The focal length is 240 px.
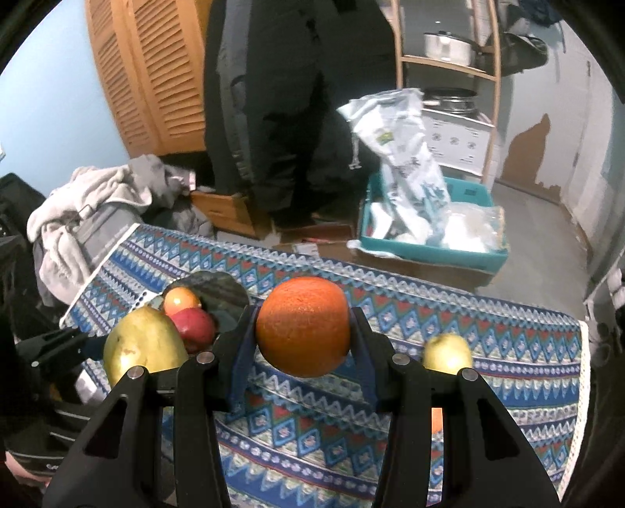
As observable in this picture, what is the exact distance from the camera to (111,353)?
0.104 m

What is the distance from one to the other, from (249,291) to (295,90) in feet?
1.387

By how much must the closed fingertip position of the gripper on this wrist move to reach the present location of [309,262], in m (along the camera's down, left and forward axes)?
(-0.021, -0.012, 0.276)

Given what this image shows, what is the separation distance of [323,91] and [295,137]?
130 millimetres

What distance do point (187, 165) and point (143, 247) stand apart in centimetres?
62.4

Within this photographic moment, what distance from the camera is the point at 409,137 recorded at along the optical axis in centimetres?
48.1

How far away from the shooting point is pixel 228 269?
44.7 centimetres

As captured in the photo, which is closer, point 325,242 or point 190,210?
point 325,242

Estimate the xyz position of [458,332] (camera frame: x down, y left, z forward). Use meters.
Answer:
(0.121, -0.237, 0.295)

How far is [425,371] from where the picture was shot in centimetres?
6.6

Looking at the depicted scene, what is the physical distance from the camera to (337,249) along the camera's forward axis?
735 millimetres

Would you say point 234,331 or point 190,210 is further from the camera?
point 190,210

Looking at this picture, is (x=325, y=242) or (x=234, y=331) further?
(x=325, y=242)

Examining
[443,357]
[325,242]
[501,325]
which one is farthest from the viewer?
[325,242]

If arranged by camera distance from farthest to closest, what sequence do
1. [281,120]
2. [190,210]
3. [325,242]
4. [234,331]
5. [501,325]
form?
[190,210] → [325,242] → [281,120] → [501,325] → [234,331]

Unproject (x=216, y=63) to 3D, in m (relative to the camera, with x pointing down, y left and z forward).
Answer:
(-0.487, 0.220, 0.448)

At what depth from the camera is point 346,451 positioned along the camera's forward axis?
22.0 centimetres

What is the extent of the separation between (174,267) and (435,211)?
59.5 centimetres

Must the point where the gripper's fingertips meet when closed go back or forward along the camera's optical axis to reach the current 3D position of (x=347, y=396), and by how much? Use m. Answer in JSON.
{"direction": "forward", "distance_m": 0.143}

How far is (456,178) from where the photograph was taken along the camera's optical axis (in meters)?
0.587

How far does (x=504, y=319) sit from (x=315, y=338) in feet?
1.245

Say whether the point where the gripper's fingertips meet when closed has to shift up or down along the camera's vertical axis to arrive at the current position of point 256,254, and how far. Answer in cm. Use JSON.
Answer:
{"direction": "up", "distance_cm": 3.3}

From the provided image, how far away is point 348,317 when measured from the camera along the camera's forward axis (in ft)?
0.321

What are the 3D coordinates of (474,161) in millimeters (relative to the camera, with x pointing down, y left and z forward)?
(-261, -492, 524)

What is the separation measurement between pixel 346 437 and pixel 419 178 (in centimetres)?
53.0

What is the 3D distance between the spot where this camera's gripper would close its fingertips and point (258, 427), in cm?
22.1

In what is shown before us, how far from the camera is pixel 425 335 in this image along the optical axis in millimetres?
308
